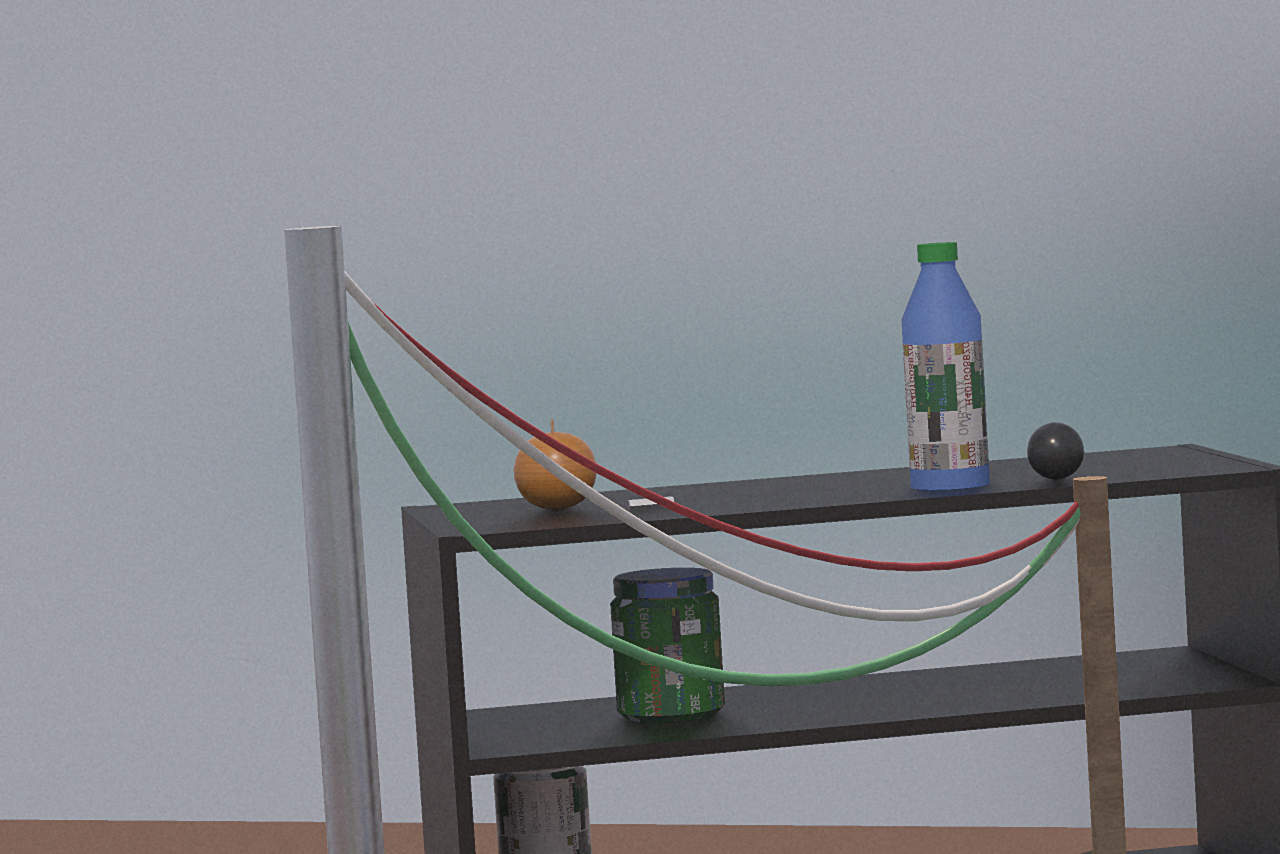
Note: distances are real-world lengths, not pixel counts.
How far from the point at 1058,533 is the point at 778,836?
452.6 cm

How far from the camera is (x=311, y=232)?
1.322 metres

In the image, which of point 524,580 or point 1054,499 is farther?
point 1054,499

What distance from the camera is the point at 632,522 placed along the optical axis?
1.381 metres

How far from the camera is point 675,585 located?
294.9cm

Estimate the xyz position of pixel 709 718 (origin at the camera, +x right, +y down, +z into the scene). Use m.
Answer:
(0.052, 0.218, 2.966)

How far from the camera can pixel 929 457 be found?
294.6 cm

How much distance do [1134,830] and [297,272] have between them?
461.0cm

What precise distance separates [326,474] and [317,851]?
15.664 ft

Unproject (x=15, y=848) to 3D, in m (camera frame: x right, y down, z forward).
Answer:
(-0.982, 0.663, 6.228)

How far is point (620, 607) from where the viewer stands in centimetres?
296.3

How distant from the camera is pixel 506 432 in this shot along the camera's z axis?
1361 millimetres

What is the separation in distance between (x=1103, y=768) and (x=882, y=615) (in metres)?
0.107

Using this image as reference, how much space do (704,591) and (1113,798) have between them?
151.3 cm

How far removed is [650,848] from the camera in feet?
19.374

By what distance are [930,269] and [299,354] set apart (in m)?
1.655

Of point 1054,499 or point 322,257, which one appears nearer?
point 322,257

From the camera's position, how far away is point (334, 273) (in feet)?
4.351

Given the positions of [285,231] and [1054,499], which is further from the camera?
[1054,499]

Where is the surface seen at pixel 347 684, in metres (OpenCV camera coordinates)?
(-0.099, 0.087, 1.335)

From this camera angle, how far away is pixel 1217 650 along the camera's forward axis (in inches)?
122.21
